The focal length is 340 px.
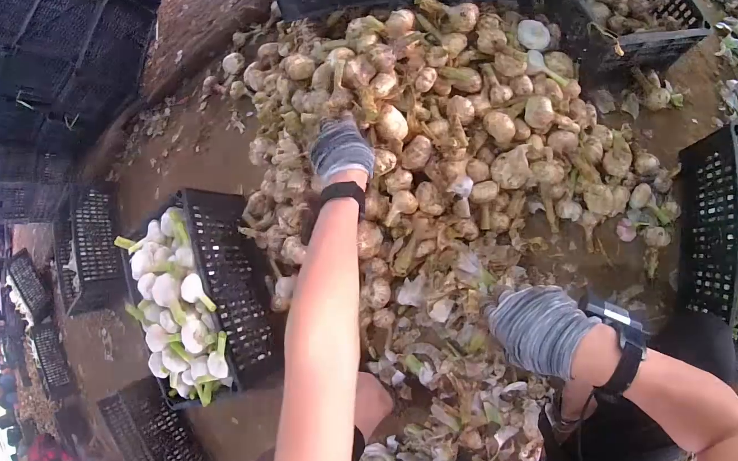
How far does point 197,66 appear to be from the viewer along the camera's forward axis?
1.056 meters

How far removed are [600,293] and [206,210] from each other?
0.904 m

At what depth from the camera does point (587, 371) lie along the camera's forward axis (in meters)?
0.222

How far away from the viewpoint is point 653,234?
0.499m

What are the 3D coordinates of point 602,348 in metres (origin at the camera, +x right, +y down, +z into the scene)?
(0.190, 0.094, 0.222)

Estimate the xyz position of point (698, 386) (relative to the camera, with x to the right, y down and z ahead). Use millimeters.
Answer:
(286, 129, 172)

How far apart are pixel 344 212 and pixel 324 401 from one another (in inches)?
8.28

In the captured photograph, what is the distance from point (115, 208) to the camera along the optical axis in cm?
109.4

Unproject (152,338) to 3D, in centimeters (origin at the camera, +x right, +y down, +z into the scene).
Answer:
(-46.0, 20.0, 58.3)

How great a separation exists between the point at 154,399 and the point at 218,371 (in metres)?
0.411

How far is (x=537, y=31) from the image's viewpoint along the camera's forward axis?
19.61 inches

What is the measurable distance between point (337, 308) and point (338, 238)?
0.082 metres

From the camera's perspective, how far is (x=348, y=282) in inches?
13.66

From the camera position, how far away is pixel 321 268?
13.24 inches

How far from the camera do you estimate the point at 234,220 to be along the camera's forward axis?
835mm

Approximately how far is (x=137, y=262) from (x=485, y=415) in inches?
32.33

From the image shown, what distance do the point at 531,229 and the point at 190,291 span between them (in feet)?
2.265

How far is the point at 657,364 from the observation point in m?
0.196
